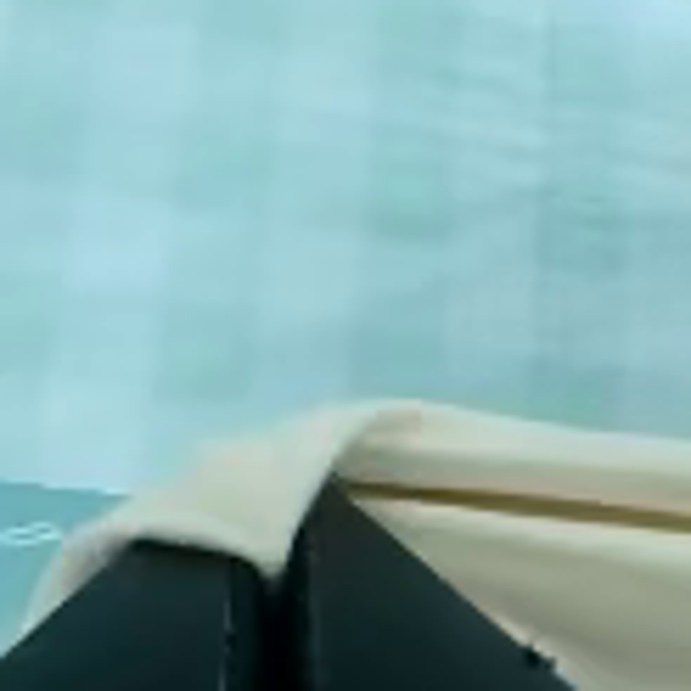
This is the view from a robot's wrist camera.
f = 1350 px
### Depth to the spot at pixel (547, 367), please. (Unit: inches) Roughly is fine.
roughly 21 in

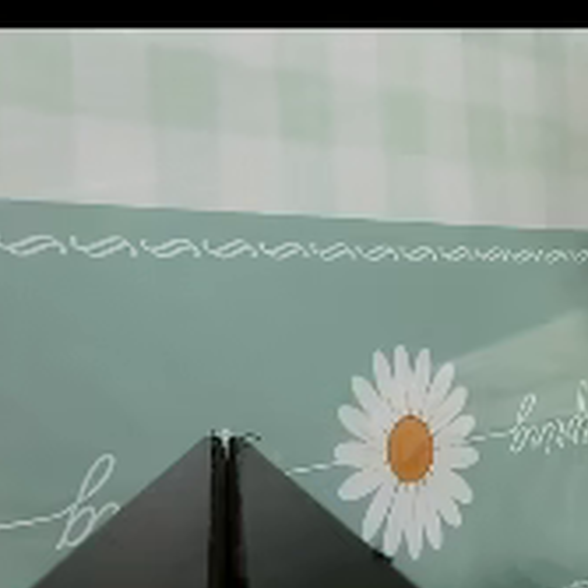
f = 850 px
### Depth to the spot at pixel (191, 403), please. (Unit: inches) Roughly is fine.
roughly 15 in

